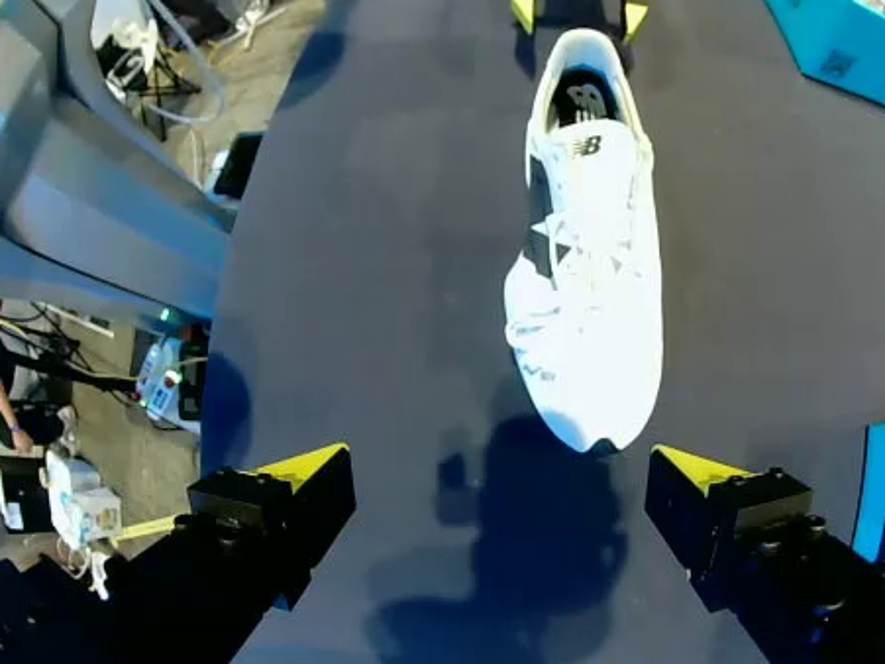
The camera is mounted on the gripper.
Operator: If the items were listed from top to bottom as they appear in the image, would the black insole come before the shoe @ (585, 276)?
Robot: yes
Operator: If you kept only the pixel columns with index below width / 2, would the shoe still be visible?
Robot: no
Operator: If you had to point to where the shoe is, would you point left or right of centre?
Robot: right
